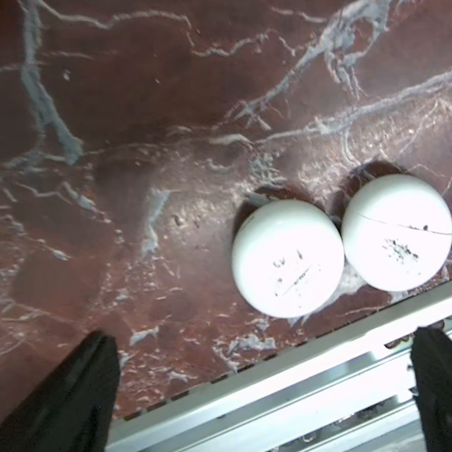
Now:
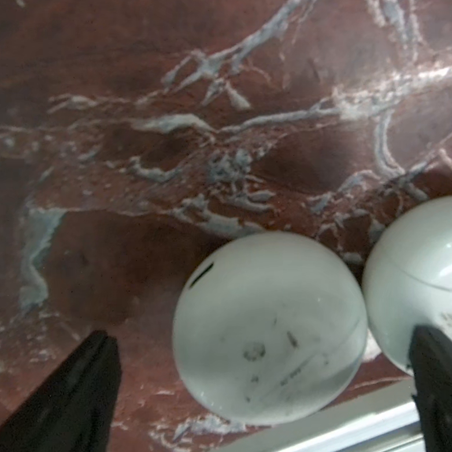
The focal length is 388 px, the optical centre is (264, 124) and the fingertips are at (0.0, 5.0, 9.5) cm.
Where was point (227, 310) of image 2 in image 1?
[262, 238]
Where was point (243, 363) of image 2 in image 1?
[272, 269]
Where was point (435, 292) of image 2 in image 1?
[379, 224]
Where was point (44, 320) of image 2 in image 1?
[154, 261]
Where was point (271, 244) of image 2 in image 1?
[284, 205]
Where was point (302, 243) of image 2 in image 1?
[303, 204]
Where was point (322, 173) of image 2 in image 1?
[313, 165]
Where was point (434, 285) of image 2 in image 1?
[377, 221]
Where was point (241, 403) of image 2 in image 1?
[272, 297]
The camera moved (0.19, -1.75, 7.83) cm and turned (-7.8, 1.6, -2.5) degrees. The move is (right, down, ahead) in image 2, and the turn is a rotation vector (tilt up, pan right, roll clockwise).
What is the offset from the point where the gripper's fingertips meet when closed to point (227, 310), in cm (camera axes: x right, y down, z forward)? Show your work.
In image 1: (262, 238)
Lens distortion: small
With the camera's turn undone = (262, 238) rotated by (7.8, -1.6, 2.5) degrees = (248, 182)
Disparity in y = 182 − 310 = -128 px
Pixels from centre = 182 − 124 = 58 px
Depth = (focal length × move down − pixels from centre × move ahead) ÷ disparity = (388 × (-1.75) − 58 × 7.83) ÷ (-128) = (-679 − 454.14) ÷ (-128) = -1133.14 ÷ (-128) = 8.9 cm
Right of the camera ≈ -0.8 cm
Down from the camera ≈ 4.0 cm
Offset = (right, down, depth) − fingertips = (-0.8, 4.0, 8.9) − (0.0, 5.0, 9.5) = (-0.8, -1.0, -0.6) cm
Between the fingers? maybe
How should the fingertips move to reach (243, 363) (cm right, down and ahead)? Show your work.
In image 1: (272, 269)
Lens distortion: small
With the camera's turn undone = (272, 269) rotated by (7.8, -1.6, 2.5) degrees = (256, 211)
Disparity in y = 211 − 363 = -152 px
Pixels from centre = 211 − 124 = 87 px
Depth = (focal length × move down − pixels from centre × move ahead) ÷ disparity = (388 × (-1.75) − 87 × 7.83) ÷ (-152) = (-679 − 681.21) ÷ (-152) = -1360.21 ÷ (-152) = 8.9 cm
Right of the camera ≈ -0.5 cm
Down from the camera ≈ 5.2 cm
Offset = (right, down, depth) − fingertips = (-0.5, 5.2, 8.9) − (0.0, 5.0, 9.5) = (-0.5, 0.2, -0.6) cm
Between the fingers? yes
